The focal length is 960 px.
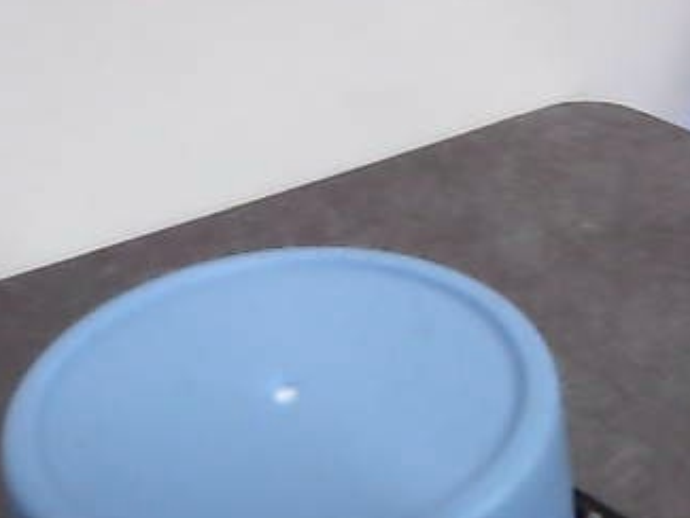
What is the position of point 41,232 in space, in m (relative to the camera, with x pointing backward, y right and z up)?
(-0.609, -0.193, 0.017)

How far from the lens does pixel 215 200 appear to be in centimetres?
68.2

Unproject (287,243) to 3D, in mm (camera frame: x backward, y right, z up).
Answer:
(-688, -41, 11)

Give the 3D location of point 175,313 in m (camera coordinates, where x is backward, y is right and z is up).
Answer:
(-0.105, -0.019, -0.006)

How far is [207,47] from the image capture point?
624 mm

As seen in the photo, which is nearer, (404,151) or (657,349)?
(657,349)

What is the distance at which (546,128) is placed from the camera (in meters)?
0.86

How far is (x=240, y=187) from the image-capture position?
0.69 m

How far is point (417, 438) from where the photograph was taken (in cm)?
8.9

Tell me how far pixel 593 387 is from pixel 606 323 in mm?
67

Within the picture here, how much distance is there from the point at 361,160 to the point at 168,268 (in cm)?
18.6

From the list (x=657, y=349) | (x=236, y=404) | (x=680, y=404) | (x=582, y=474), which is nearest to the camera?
(x=236, y=404)

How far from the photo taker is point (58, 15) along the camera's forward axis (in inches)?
22.00

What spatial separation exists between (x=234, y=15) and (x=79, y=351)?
21.72 inches

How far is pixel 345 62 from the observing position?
694 mm

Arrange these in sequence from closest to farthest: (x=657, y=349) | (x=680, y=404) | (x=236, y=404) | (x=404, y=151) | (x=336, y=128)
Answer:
(x=236, y=404) < (x=680, y=404) < (x=657, y=349) < (x=336, y=128) < (x=404, y=151)

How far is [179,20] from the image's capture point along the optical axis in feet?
1.99

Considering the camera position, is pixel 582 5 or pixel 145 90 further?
pixel 582 5

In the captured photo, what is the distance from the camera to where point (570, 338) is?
0.59m

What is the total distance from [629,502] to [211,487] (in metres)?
0.43

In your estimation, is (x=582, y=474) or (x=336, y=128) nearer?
(x=582, y=474)

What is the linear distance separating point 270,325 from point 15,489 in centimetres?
3.1

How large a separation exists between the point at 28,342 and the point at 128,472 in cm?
52.5
